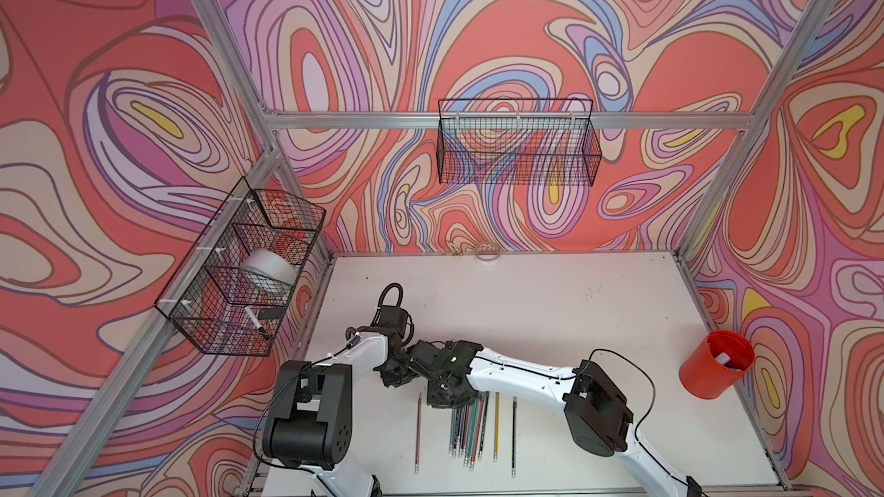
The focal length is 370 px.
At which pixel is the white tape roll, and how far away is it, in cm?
(268, 263), 75.9 cm
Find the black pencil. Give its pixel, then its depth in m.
(514, 407), 0.896 m
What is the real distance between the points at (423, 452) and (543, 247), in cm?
74.2
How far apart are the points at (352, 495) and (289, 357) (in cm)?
57.2
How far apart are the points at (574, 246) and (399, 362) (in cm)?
71.9
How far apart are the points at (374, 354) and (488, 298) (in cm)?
52.2
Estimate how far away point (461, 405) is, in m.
0.791
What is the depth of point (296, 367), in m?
0.498
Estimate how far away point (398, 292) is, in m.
0.883
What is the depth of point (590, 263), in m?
1.214
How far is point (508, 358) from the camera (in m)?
0.622
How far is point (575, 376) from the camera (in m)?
0.552
